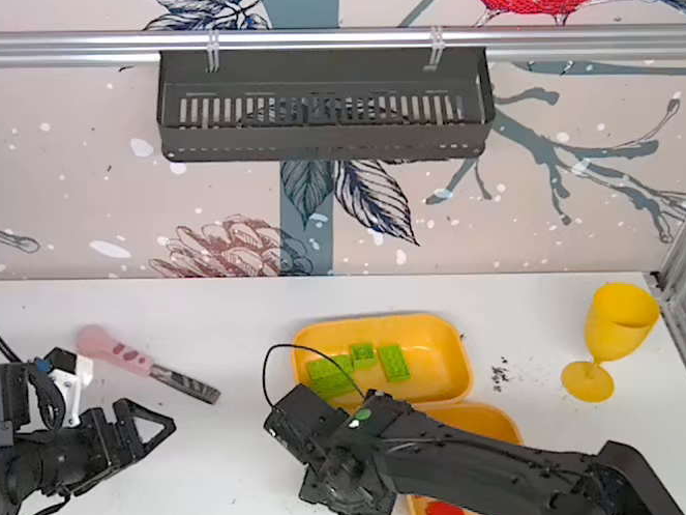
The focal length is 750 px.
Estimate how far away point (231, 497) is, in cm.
99.4
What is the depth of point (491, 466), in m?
0.59
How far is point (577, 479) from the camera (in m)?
0.54
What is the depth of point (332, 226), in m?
1.23
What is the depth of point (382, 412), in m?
0.70
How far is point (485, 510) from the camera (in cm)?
60.4
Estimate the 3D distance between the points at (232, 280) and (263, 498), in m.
0.43
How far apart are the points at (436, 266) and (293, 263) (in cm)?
24.3
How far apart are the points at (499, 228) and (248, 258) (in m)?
0.41
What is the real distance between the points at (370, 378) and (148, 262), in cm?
43.4
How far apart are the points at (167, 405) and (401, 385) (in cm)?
34.6
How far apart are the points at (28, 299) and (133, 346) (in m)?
0.23
